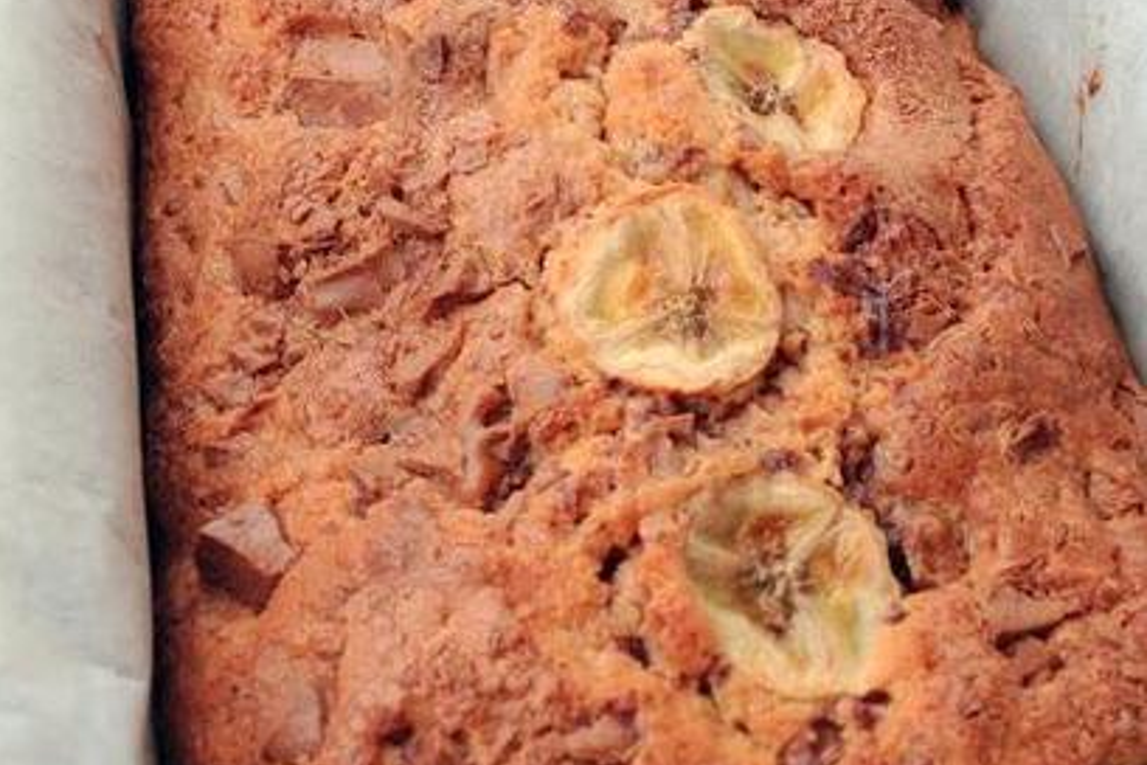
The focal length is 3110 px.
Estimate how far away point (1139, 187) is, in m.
0.426
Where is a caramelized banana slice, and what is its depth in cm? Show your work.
Pixel: (791, 583)
Opposite edges: (732, 485), (856, 693)
Size in the image = √((856 - 732)² + (693 - 485)²) = 242 px
Real size ≈ 2.9 cm
Distance = focal length × real size / size in the image = 3110 × 2.9 / 242 = 37.3 cm
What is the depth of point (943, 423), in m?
0.386
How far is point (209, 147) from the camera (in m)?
0.430
